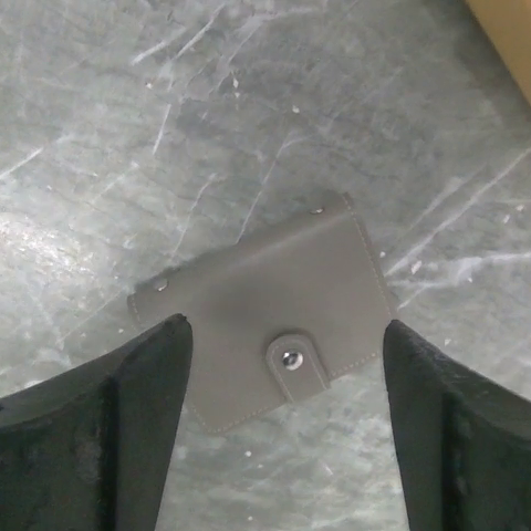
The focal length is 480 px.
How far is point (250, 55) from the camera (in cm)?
19.0
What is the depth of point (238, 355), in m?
0.21
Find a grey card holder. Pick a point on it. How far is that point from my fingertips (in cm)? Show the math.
Where the fingertips would meet: at (286, 324), depth ≈ 14.9 cm
Grey card holder: at (282, 299), depth ≈ 20.9 cm
Ahead = object depth − fingertip depth = 20.9 − 14.9 = 6.0 cm
Right of the fingertips ≈ -0.4 cm
Down from the fingertips ≈ -0.4 cm
Total distance = √(ahead² + right² + down²) = √(6.0² + (-0.4)² + (-0.4)²) = 6.0 cm
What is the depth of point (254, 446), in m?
0.25
